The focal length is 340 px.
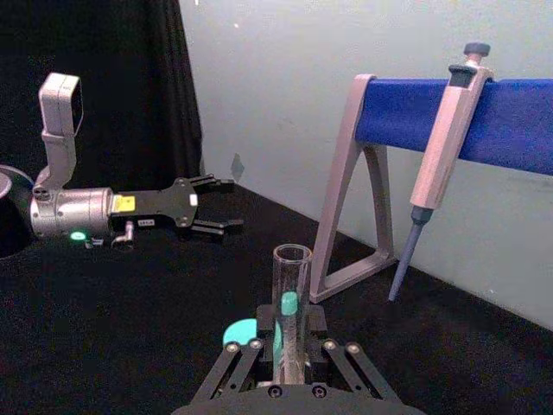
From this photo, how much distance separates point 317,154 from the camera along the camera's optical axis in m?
0.635

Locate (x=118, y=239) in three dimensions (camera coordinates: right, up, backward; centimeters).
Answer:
(-16.9, -3.5, -36.7)

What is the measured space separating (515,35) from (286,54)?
0.378m

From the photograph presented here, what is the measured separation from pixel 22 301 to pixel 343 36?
0.588 metres

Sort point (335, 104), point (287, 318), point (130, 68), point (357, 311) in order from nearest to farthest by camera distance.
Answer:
point (287, 318) < point (357, 311) < point (335, 104) < point (130, 68)

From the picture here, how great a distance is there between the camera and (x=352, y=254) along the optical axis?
54.8 cm

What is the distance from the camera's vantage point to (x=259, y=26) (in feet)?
2.184

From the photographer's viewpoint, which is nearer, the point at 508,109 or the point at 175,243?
the point at 508,109

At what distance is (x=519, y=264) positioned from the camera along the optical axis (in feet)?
1.290

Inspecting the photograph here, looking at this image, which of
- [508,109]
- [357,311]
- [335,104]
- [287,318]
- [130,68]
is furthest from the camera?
[130,68]

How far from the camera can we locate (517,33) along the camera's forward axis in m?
0.341

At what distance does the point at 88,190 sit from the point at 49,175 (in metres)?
0.053

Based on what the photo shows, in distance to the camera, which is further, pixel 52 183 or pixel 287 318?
pixel 52 183

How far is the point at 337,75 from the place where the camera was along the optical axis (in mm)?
545

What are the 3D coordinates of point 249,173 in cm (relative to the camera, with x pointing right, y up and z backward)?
(-6.3, 8.6, -85.1)

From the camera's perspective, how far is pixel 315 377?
0.135 metres

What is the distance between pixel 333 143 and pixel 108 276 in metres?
0.419

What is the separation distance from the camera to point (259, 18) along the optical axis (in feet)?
2.162

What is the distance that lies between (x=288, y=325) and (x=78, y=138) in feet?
2.919

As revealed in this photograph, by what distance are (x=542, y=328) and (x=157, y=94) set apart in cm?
95.7

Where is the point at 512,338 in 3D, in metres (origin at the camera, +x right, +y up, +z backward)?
(0.260, -0.143, -0.368)

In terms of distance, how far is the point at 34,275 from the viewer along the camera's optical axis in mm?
506

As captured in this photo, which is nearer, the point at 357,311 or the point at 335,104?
the point at 357,311
